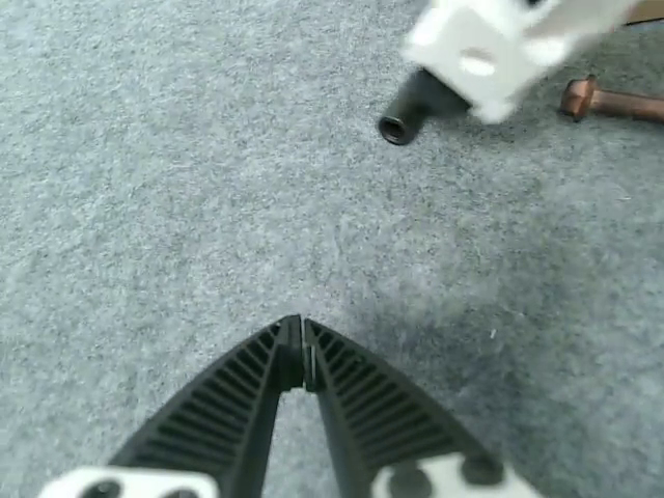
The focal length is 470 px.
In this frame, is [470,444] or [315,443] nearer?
[470,444]

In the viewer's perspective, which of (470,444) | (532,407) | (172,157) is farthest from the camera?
(172,157)

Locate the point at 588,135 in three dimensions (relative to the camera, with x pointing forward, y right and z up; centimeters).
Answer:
(16.8, 9.4, 4.0)

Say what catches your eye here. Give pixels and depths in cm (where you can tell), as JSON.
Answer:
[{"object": "black sleeve", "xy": [405, 114]}, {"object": "copper bolt", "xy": [612, 102], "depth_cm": 16.8}]

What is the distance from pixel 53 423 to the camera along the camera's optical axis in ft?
0.529

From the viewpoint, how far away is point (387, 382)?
10.2 centimetres

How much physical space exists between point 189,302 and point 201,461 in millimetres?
95

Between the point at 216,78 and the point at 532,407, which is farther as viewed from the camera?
the point at 216,78

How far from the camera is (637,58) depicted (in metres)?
0.179

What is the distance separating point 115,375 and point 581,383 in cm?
15.1

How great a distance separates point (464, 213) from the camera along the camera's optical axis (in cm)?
15.9

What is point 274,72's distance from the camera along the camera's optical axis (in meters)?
0.200

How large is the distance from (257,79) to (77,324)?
4.74 inches

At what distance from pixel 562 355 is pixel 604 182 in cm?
6.3

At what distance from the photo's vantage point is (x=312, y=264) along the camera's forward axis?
0.167m

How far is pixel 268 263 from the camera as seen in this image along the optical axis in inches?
6.71

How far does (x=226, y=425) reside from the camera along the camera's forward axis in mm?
91

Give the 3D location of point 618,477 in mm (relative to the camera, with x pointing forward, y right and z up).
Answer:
(134, 84, -66)
